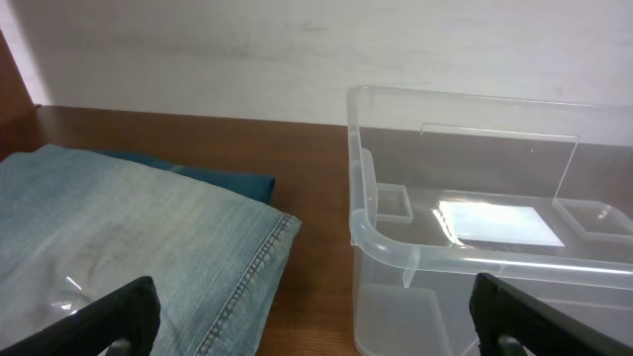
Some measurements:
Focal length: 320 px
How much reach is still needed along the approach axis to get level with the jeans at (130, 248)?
4.4 inches
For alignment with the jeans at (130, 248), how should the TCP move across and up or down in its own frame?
left by 5.2 inches, then down by 2.9 inches
